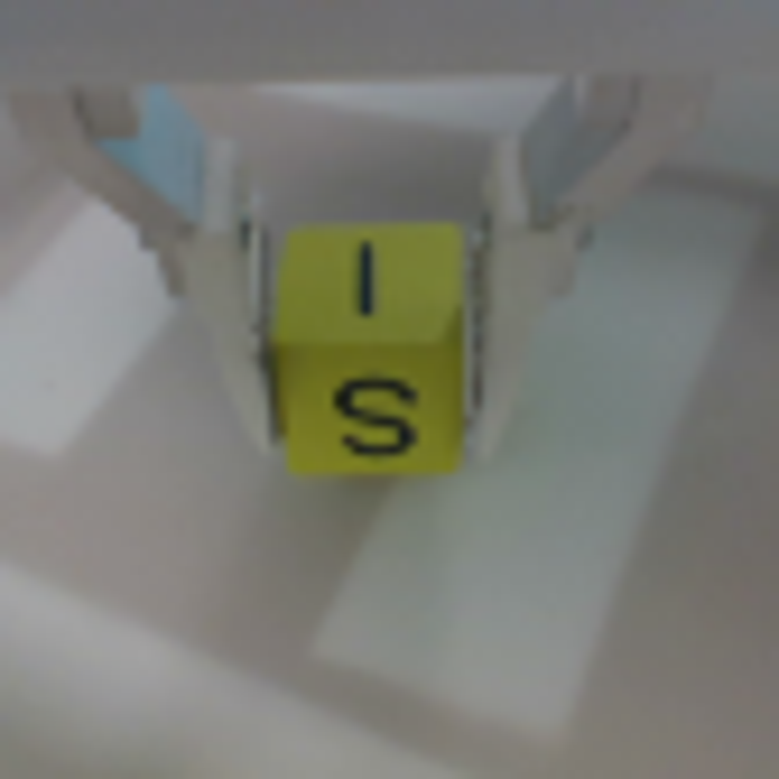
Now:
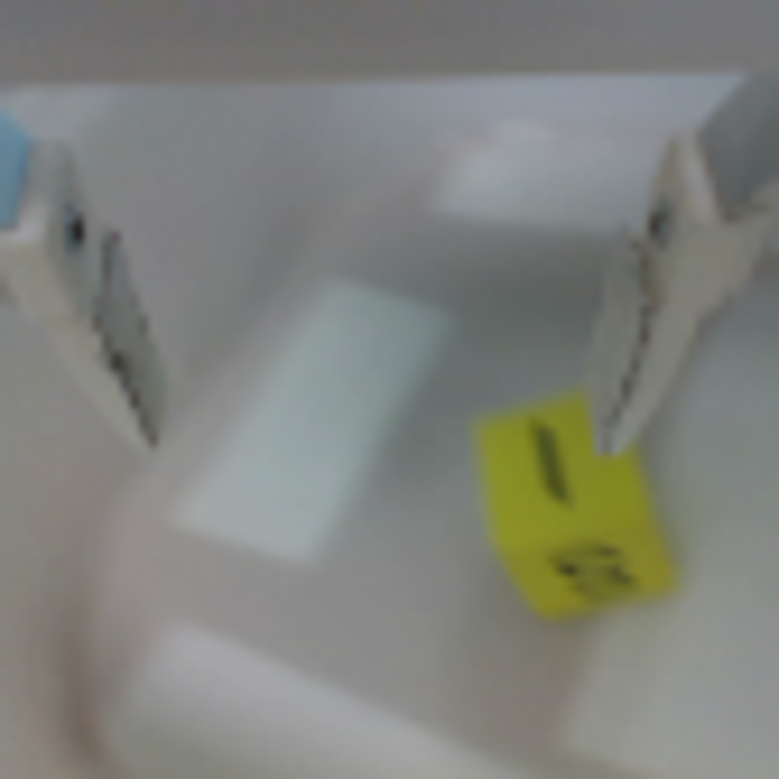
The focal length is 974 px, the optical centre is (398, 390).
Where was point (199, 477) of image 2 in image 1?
out of view
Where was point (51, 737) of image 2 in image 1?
out of view
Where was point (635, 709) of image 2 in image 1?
[417, 637]
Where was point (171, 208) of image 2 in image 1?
out of view
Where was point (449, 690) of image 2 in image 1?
[222, 612]
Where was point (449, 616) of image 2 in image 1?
[234, 533]
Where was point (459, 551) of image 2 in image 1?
[253, 464]
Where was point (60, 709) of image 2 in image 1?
out of view
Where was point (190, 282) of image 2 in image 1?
out of view
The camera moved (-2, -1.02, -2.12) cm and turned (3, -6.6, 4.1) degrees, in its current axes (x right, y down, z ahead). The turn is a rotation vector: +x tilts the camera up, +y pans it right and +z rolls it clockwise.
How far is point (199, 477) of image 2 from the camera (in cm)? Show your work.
Match in image 1: out of view, so can't triangulate
Depth by eye ≈ 27.6 cm
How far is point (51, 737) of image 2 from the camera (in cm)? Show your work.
Match in image 1: out of view, so can't triangulate
Depth by eye ≈ 23.5 cm
